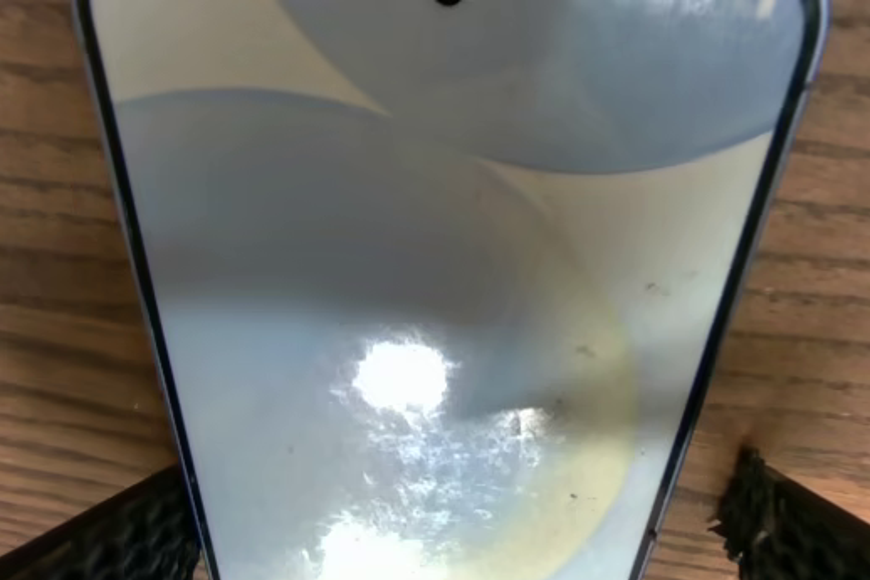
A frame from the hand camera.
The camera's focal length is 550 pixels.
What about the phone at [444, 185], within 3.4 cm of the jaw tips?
no

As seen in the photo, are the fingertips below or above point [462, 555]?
above

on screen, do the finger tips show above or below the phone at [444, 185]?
below

